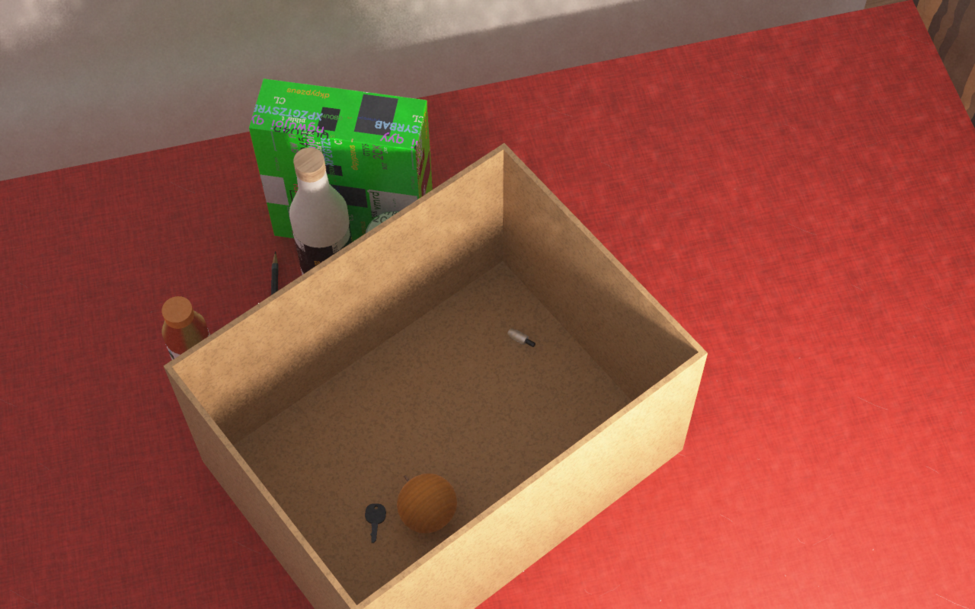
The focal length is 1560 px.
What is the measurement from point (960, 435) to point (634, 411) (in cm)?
42.3

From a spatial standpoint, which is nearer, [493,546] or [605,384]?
[493,546]

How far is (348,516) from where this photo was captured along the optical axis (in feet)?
5.218

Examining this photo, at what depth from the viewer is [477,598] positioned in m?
1.528

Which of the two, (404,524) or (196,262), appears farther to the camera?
(196,262)

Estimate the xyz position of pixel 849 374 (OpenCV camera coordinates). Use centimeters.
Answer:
(38.8, 7.5, 167.0)

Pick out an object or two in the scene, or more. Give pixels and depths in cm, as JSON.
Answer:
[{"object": "key", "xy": [375, 518], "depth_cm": 158.6}, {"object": "box", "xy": [350, 143], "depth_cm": 157.0}]

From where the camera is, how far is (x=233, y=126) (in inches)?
79.43

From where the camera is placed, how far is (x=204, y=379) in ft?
4.882

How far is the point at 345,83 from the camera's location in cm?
199.6

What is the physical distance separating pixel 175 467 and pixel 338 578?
21.3 cm

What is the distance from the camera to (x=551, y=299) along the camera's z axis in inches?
66.02

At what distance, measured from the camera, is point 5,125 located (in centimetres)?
190.8

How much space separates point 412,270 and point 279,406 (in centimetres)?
20.2

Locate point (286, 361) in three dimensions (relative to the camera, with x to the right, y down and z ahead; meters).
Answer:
(-0.203, 0.058, 1.572)

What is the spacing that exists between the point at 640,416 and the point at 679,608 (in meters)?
0.227

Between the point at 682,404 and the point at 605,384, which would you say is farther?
the point at 605,384

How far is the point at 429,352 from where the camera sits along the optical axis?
168.2cm
